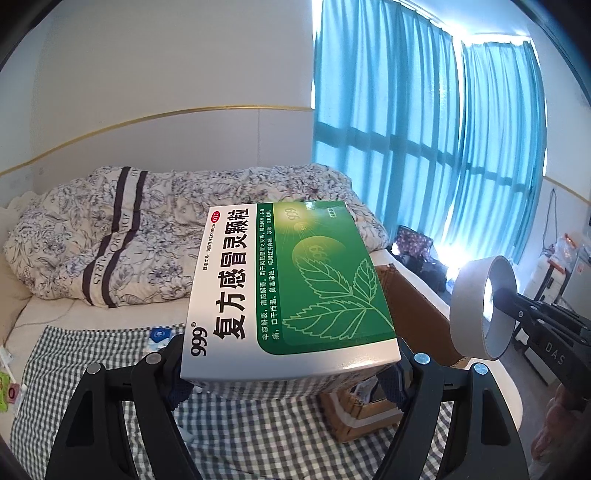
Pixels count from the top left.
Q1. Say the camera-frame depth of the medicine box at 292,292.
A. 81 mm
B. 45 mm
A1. A

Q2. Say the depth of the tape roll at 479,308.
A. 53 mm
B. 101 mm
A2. B

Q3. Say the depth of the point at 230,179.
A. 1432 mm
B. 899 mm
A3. B

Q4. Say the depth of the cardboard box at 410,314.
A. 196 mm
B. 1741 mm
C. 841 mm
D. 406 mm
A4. D

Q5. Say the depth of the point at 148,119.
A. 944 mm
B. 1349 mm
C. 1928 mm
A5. A

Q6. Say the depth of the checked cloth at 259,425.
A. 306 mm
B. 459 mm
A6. A

